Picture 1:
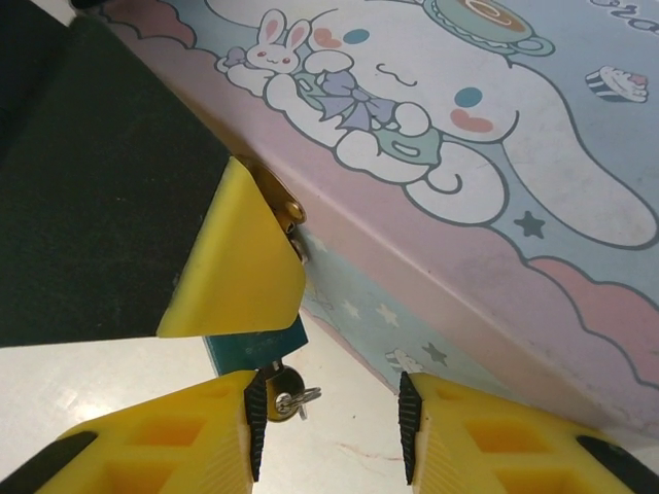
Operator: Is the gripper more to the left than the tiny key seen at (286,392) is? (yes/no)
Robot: No
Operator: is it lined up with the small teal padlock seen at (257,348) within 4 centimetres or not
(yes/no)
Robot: Yes
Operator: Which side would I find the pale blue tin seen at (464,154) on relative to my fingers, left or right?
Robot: Right
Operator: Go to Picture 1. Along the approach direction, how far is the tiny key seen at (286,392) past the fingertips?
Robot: About 1.3 centimetres
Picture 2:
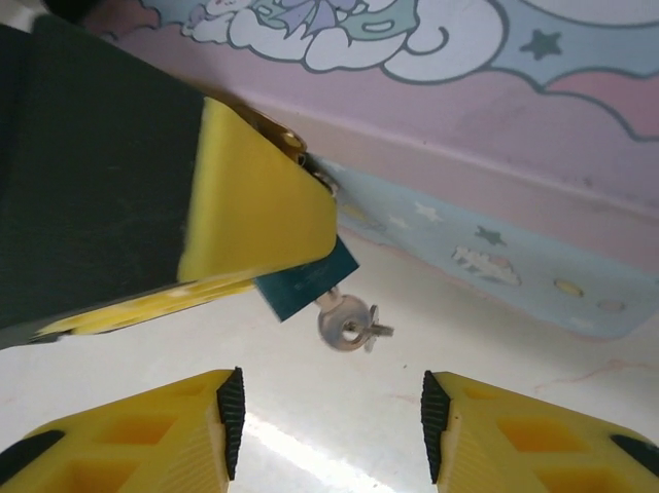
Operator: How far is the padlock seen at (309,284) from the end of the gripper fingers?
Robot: About 2.6 centimetres
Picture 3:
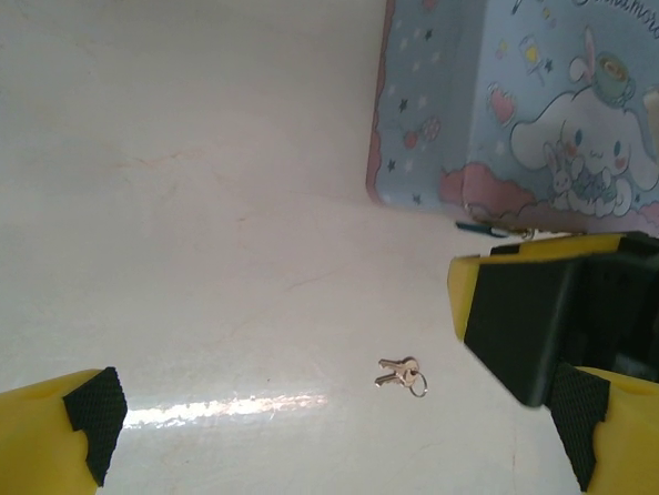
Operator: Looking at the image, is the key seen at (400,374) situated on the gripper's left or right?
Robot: Right
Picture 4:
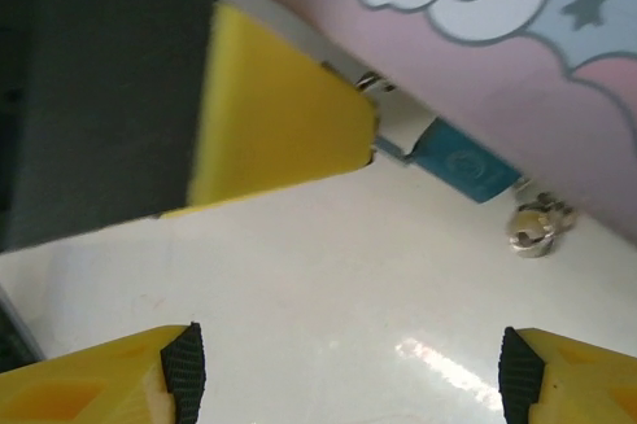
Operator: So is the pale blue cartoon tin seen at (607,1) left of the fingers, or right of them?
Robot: Right
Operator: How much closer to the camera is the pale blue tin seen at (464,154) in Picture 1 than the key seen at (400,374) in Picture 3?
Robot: 19.1 centimetres
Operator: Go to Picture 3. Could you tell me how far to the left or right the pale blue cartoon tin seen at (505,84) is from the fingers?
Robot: Right: 7.1 centimetres
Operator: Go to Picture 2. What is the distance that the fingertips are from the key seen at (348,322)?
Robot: About 1.9 centimetres
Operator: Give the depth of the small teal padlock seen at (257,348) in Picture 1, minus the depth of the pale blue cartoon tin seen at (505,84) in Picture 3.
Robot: -7.7 centimetres
